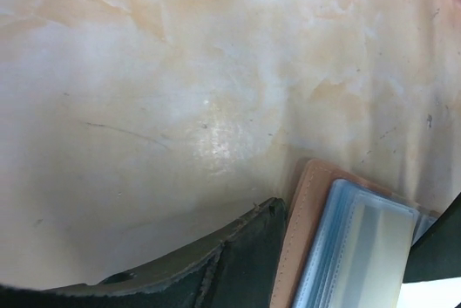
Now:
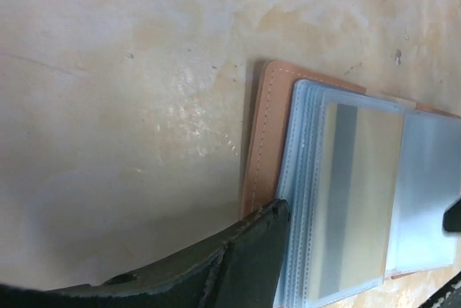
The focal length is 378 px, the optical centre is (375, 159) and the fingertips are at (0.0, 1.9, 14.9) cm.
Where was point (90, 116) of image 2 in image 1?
[168, 178]
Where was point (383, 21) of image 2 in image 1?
[417, 89]
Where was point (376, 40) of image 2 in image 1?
[410, 106]
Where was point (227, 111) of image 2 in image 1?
[276, 173]
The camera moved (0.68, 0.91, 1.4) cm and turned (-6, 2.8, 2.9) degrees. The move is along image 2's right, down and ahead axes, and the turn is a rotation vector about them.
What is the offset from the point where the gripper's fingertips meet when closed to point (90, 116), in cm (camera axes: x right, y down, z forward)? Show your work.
Same point in image 1: (168, 178)
Lens distortion: small
Without the rotation = (168, 178) rotated by (6, -2.8, -2.9) degrees = (144, 150)
Parallax in x = 144 − 90 = 54 px
Pixels from centre = 144 − 375 = -231 px
Depth = (focal length × move right − pixels from centre × move ahead) ÷ parallax = (378 × 0.68 − (-231) × 1.4) ÷ 54 = (257.04 − (-323.4)) ÷ 54 = 580.44 ÷ 54 = 10.7 cm
Right of the camera = (x − centre x) × depth ÷ focal length = (90 − 375) × 10.7 ÷ 378 = -8.1 cm
Down from the camera = (y − centre y) × depth ÷ focal length = (116 − 159) × 10.7 ÷ 378 = -1.2 cm
Offset = (right, down, depth) − fingertips = (-8.1, -1.2, 10.7) − (0.0, 1.9, 14.9) = (-8.1, -3.1, -4.2) cm
Between the fingers? no
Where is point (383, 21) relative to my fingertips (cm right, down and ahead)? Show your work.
Same point in image 1: (417, 89)
Lens distortion: small
Without the rotation = (417, 89) rotated by (6, -2.8, -2.9) degrees = (395, 46)
Parallax in y = 46 − 21 = 25 px
Pixels from centre = 46 − 159 = -113 px
Depth = (focal length × move down − pixels from centre × move ahead) ÷ parallax = (378 × 0.91 − (-113) × 1.4) ÷ 25 = (343.98 − (-158.2)) ÷ 25 = 502.18 ÷ 25 = 20.1 cm
Right of the camera = (x − centre x) × depth ÷ focal length = (383 − 375) × 20.1 ÷ 378 = 0.4 cm
Down from the camera = (y − centre y) × depth ÷ focal length = (21 − 159) × 20.1 ÷ 378 = -7.3 cm
Offset = (right, down, depth) − fingertips = (0.4, -7.3, 20.1) − (0.0, 1.9, 14.9) = (0.4, -9.2, 5.2) cm
Between the fingers? no
